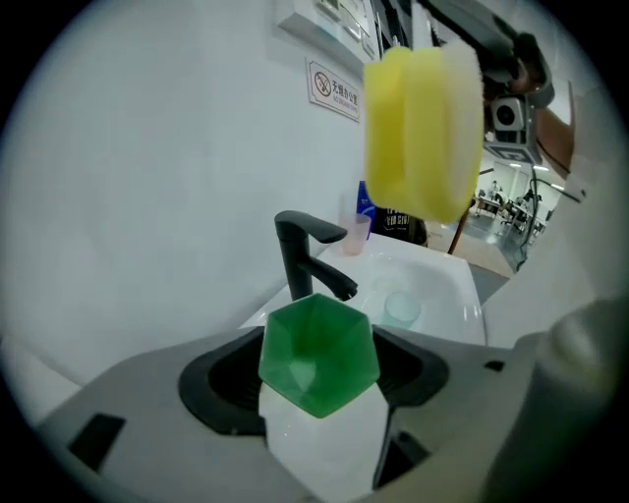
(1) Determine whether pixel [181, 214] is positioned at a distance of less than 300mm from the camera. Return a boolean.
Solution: True
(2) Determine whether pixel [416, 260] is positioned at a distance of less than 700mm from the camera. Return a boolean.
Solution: True
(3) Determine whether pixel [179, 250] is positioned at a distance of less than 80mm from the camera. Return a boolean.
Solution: False
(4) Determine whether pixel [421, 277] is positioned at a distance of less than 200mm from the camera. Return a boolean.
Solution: False
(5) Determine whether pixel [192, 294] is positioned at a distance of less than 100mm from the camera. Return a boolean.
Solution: False
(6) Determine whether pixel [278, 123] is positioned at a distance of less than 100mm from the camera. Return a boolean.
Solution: False
